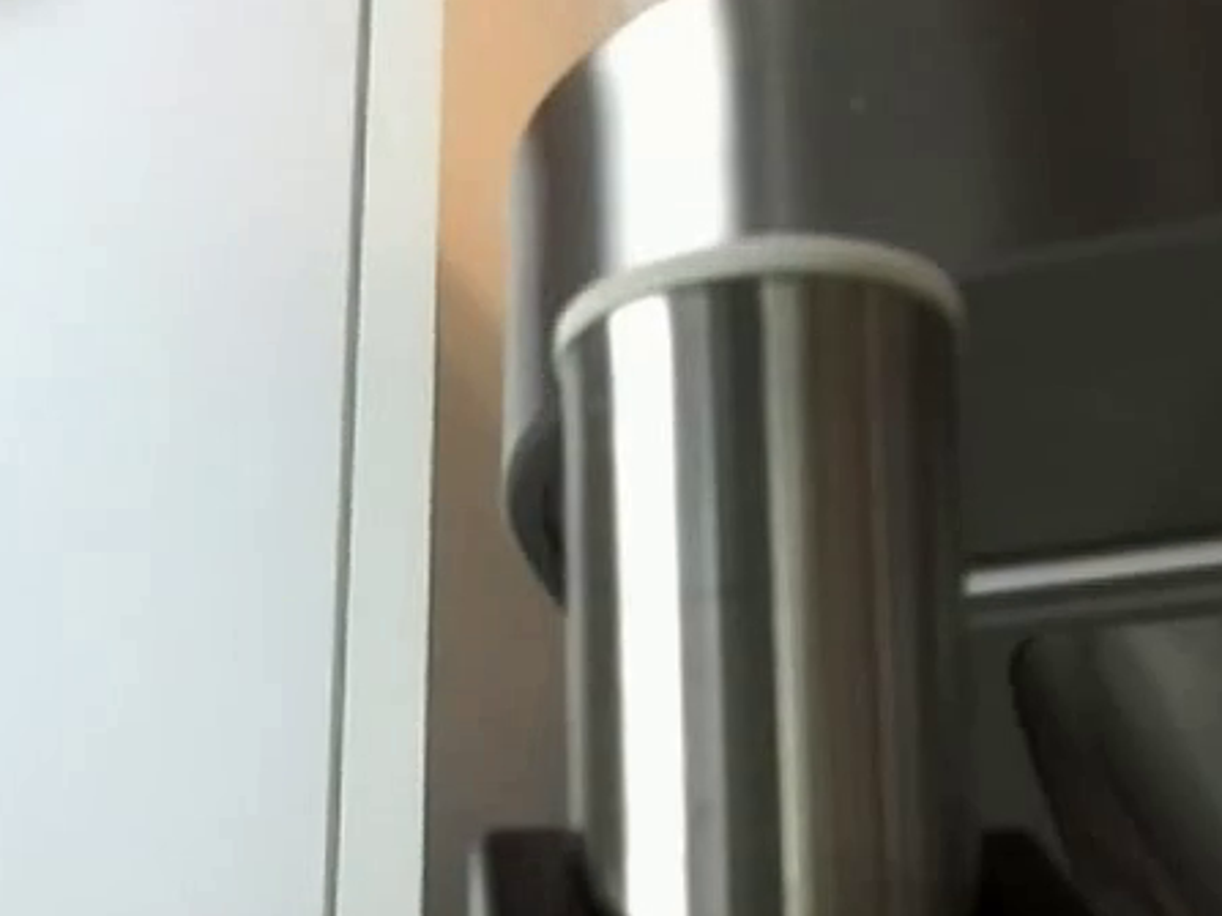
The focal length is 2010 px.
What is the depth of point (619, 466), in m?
0.157
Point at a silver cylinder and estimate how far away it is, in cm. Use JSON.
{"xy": [764, 553], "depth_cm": 14.9}
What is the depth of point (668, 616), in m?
0.151
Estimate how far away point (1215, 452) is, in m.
0.255
